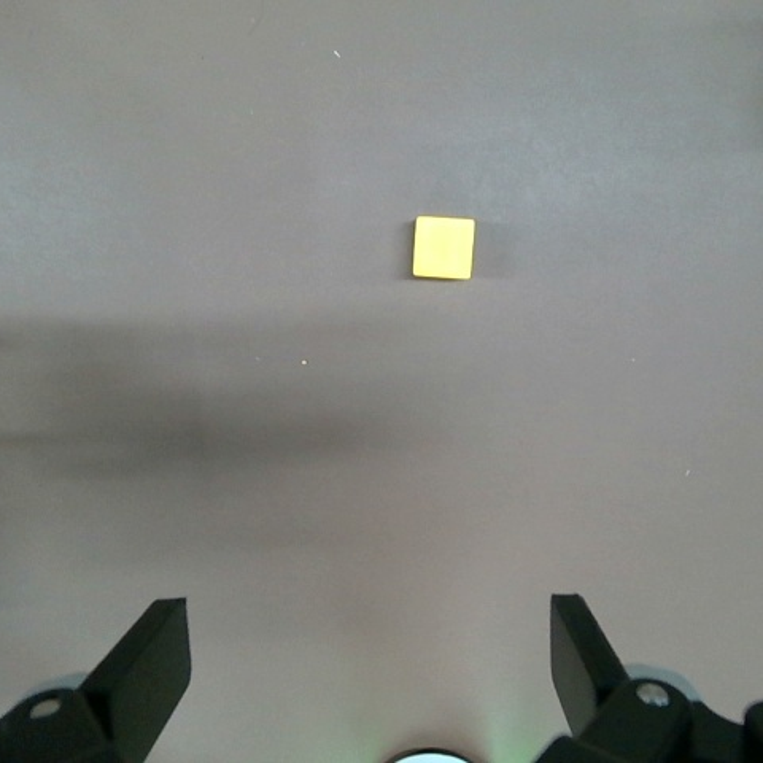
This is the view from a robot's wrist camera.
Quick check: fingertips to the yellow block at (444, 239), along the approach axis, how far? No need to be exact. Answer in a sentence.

Moving straight along its axis, the tool tip reaches the level of the yellow block at (444, 239) after 15 inches.

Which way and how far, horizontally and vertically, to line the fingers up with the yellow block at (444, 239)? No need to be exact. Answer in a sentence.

Lining the jaws up with the yellow block at (444, 239) requires a translation of 2 inches right and 6 inches up.

